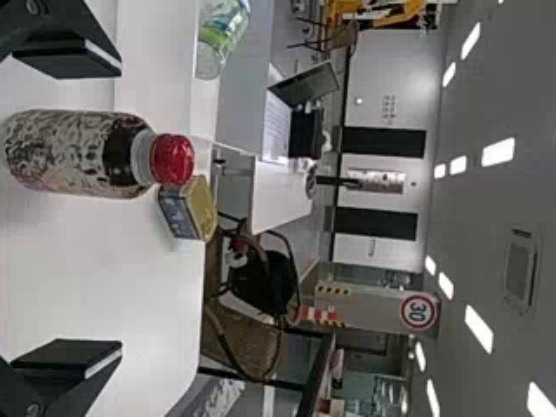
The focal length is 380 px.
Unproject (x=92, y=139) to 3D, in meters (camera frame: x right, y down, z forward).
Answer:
(-0.133, -0.050, 0.278)

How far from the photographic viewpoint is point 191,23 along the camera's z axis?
1.306ft

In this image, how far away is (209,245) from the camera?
1.674m

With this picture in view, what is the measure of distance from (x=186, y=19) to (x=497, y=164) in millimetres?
5071

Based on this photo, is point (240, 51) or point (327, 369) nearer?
point (240, 51)

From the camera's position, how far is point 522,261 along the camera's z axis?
3683 millimetres

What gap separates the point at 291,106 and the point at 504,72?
14.526 ft

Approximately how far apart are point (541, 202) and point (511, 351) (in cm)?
155.9

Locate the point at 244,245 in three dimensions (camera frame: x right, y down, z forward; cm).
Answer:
(-16.0, 18.0, 183.7)

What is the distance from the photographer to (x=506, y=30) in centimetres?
469.8

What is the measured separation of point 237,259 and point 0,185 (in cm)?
158.7

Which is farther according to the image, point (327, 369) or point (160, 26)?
point (327, 369)

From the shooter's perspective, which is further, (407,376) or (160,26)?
(407,376)

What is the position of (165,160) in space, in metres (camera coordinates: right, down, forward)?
(-0.081, -0.035, 0.278)

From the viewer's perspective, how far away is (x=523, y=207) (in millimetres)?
3773

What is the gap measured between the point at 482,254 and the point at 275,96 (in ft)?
14.819

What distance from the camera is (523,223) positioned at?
147.11 inches

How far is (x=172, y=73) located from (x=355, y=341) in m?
7.725

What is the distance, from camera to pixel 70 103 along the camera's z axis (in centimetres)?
35.9

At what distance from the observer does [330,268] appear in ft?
26.623

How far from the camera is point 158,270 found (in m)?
0.526

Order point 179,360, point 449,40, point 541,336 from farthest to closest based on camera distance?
point 449,40 > point 541,336 > point 179,360

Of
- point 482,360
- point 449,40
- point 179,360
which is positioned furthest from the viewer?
point 449,40
